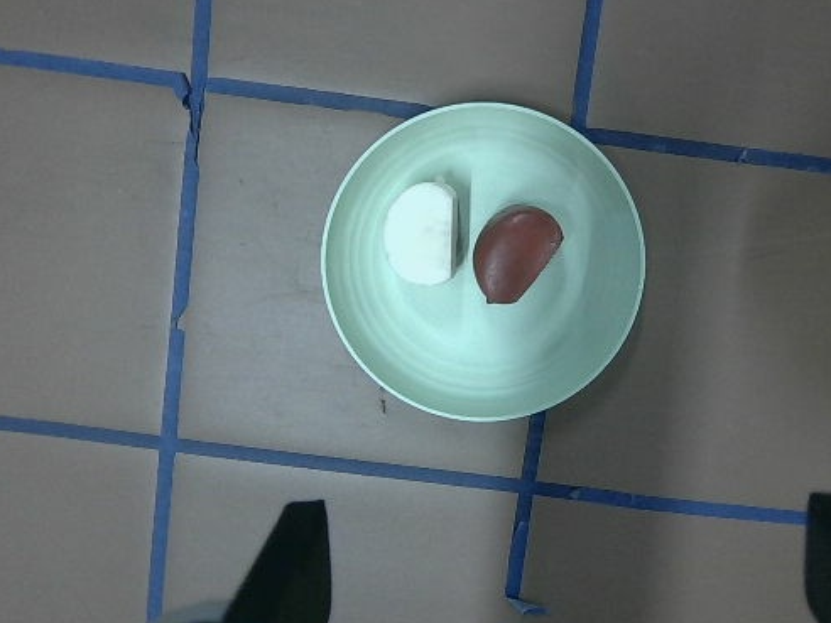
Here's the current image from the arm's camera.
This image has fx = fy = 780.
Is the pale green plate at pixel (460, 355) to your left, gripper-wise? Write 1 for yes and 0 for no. 1
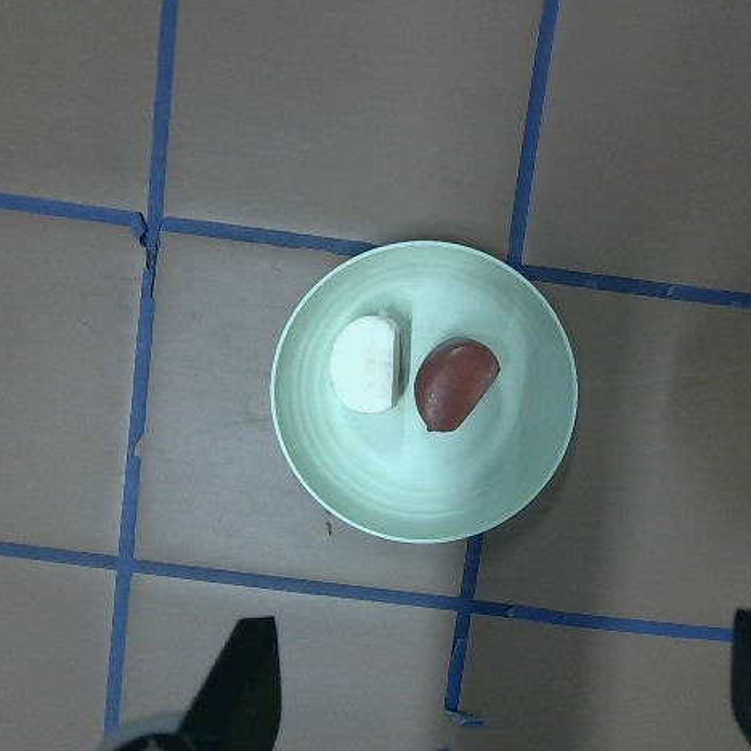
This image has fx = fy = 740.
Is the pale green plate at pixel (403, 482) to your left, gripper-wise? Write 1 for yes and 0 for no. 1
